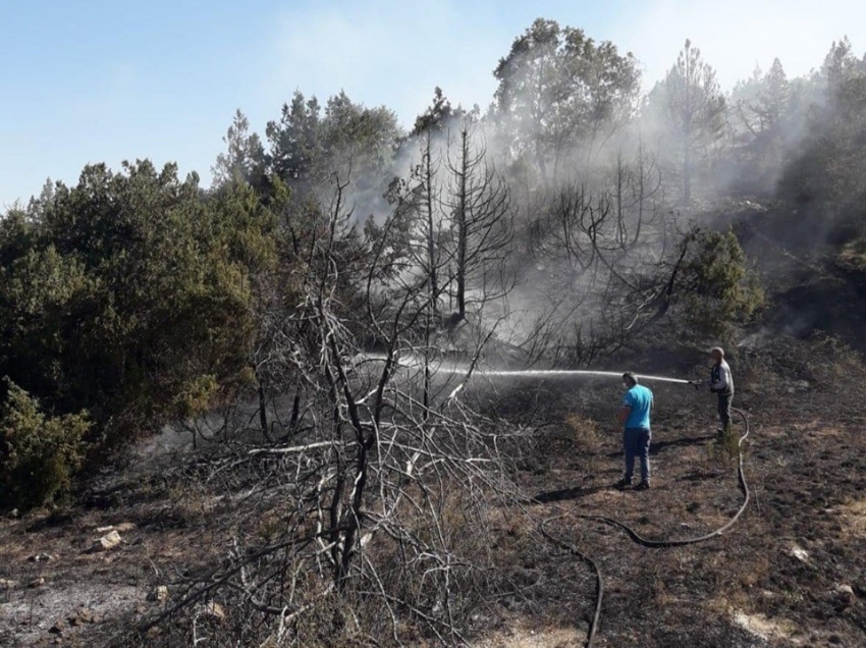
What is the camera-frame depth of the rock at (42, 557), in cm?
828.1
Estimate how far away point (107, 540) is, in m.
8.625
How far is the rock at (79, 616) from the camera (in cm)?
632.0
